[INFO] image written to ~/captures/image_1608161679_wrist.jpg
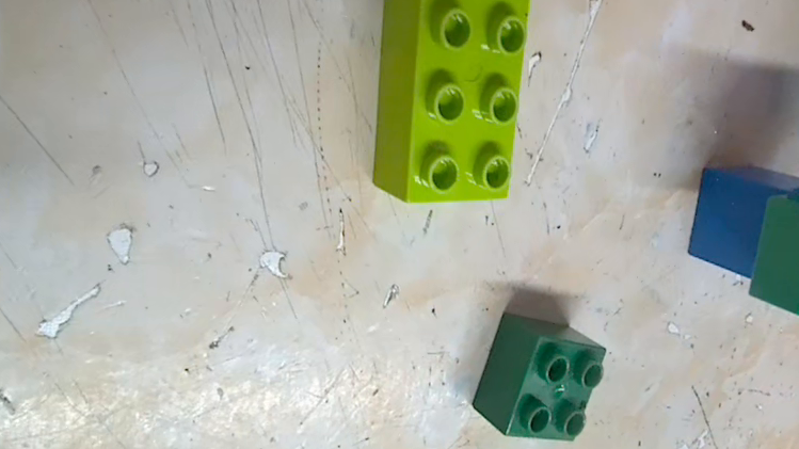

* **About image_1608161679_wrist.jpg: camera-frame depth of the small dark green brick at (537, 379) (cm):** 22.0
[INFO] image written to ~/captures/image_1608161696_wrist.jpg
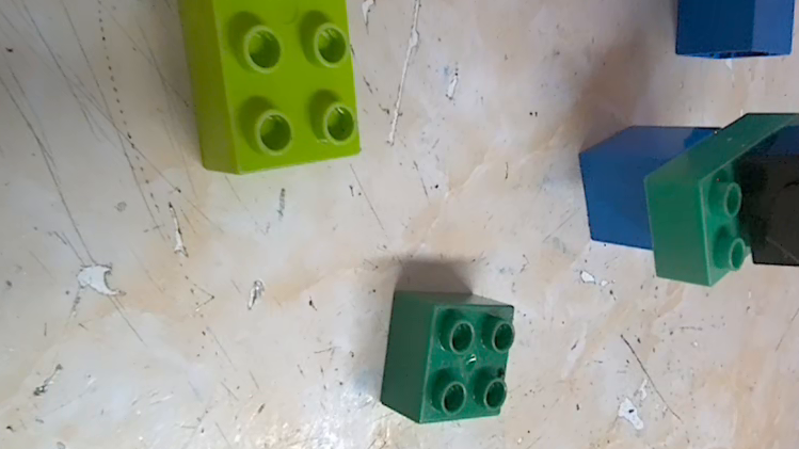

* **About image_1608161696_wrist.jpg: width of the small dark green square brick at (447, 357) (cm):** 3.6
